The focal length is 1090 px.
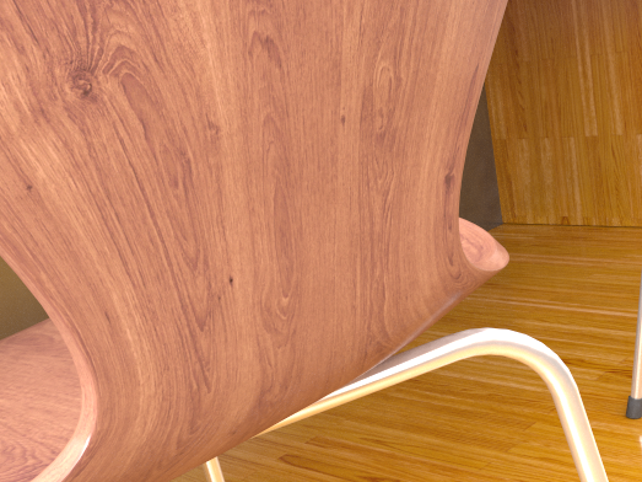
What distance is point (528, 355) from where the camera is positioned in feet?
1.60

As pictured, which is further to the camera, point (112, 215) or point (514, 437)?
point (514, 437)

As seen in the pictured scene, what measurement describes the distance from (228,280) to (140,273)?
0.04m

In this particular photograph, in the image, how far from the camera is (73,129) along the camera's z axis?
0.97 ft

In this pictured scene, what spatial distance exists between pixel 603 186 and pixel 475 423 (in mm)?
855

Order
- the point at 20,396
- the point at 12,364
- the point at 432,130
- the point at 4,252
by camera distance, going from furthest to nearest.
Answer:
the point at 12,364
the point at 20,396
the point at 432,130
the point at 4,252

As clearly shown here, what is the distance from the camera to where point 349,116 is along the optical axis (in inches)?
14.7

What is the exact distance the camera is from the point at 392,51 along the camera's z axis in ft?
1.26

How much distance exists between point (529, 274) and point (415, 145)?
1443 mm

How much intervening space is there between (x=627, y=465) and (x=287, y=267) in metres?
0.85

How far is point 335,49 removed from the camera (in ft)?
1.18

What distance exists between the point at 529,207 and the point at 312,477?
1.06 meters

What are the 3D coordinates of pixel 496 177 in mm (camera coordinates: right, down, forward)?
(341, -122, 2156)

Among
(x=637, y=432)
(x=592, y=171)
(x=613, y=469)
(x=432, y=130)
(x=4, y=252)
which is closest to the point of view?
(x=4, y=252)

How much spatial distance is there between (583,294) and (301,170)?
4.50ft

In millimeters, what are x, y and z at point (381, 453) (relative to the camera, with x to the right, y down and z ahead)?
(68, 242, 1239)

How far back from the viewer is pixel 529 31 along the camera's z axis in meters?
2.02

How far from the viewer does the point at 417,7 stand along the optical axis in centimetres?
39

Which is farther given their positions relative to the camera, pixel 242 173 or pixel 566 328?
pixel 566 328

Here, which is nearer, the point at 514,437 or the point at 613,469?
the point at 613,469

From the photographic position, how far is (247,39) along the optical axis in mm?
329

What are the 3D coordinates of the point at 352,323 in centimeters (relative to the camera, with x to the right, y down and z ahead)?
(1, 3, 40)

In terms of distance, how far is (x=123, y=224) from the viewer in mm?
314
